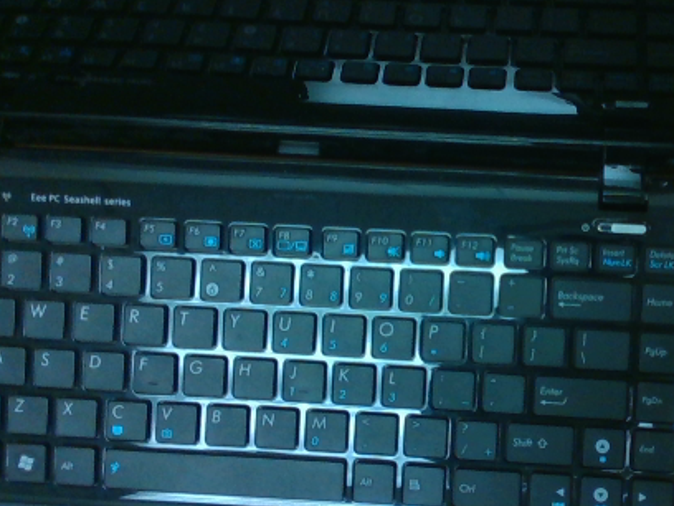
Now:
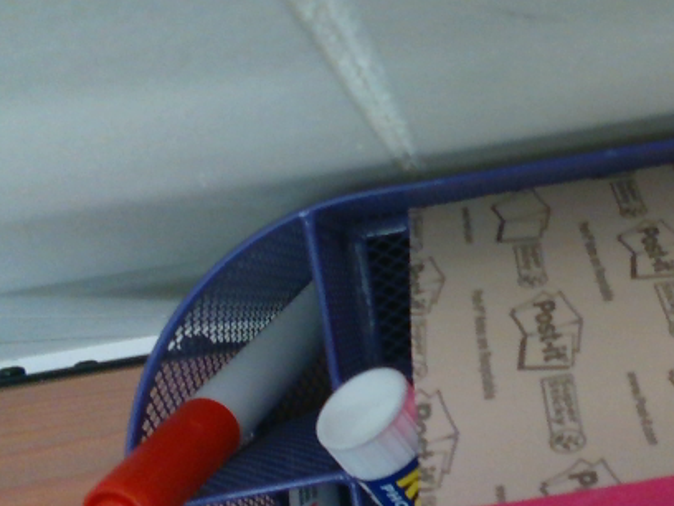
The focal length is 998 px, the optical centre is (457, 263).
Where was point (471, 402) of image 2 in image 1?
out of view
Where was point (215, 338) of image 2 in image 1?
out of view
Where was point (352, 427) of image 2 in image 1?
out of view
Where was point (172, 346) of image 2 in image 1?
out of view
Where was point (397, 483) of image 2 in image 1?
out of view
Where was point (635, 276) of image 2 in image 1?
out of view
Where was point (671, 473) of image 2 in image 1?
out of view
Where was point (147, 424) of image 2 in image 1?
out of view
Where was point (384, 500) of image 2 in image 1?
out of view
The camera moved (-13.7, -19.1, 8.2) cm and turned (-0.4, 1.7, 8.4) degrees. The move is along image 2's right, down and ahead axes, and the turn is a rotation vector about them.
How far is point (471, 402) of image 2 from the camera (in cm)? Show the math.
Match in image 1: out of view, so can't triangulate
Depth by eye ≈ 17.7 cm
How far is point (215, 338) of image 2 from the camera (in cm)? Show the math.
Match in image 1: out of view, so can't triangulate
Depth by eye ≈ 22.9 cm
